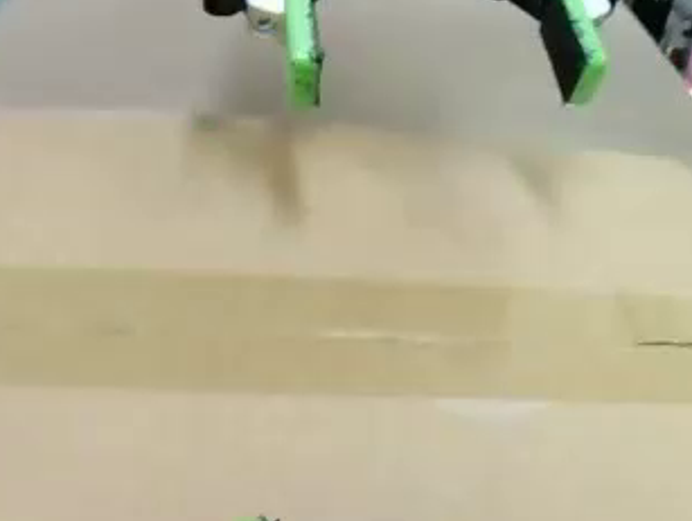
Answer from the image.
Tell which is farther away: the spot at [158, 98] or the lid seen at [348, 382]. The spot at [158, 98].
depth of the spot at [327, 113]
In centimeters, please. ~53.2 cm.
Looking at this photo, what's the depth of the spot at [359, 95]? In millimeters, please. ~559 mm.
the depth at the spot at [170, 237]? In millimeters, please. ~250 mm.
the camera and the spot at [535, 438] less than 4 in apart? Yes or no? No.
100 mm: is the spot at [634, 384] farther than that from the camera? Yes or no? Yes.
